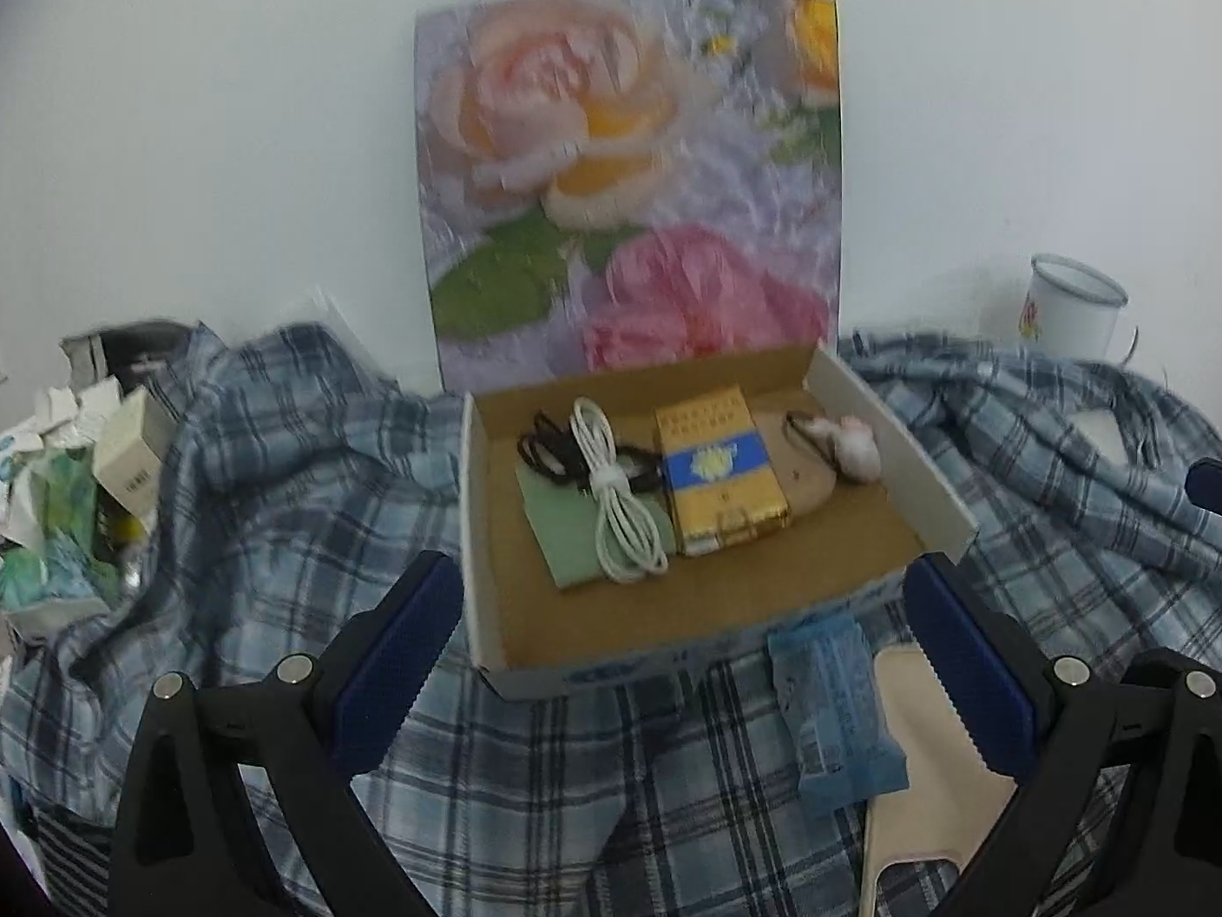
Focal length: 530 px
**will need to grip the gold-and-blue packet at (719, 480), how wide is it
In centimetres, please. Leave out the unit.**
5.4

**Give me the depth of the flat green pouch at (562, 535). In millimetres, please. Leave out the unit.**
268

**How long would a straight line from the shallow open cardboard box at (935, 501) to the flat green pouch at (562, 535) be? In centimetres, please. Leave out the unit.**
20.1

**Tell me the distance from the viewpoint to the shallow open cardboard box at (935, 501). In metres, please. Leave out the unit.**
0.264

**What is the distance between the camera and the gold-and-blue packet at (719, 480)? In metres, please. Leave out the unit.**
0.272

